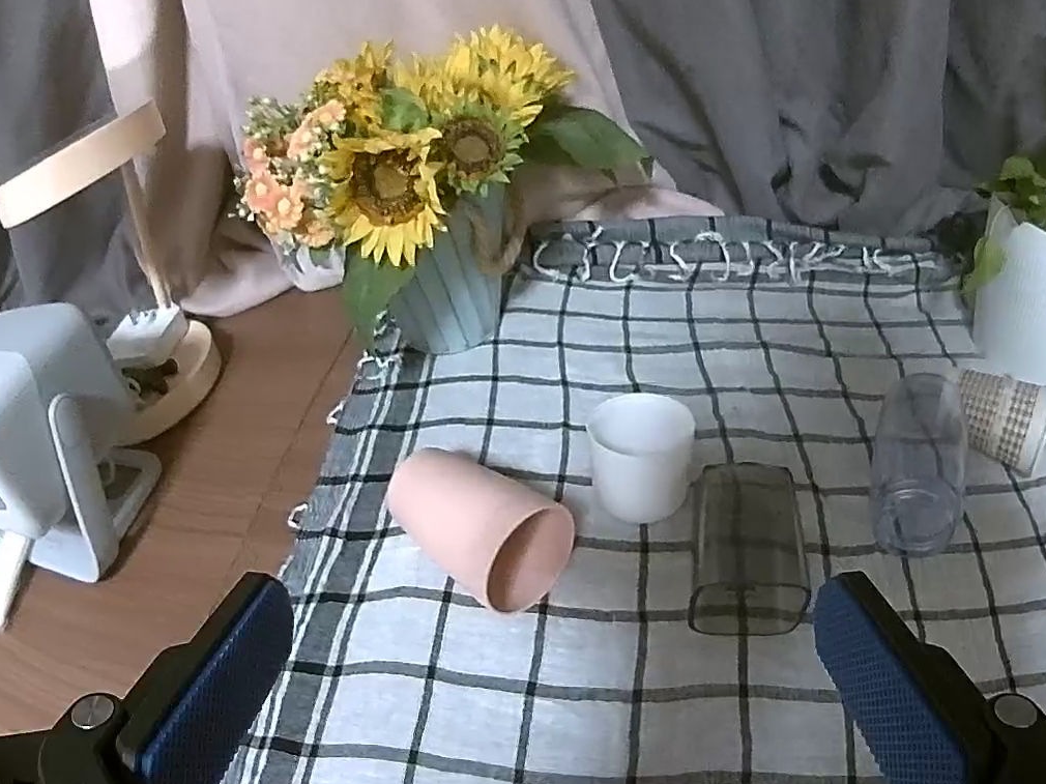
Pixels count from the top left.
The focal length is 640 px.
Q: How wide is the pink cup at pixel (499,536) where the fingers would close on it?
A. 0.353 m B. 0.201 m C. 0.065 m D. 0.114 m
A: C
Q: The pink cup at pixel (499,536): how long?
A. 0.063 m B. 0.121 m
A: B
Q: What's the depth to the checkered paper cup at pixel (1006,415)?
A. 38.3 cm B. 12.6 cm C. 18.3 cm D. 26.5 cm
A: A
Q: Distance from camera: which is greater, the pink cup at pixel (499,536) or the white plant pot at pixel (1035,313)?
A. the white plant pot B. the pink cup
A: A
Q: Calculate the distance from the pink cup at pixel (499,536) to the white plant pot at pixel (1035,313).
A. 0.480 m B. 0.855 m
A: A
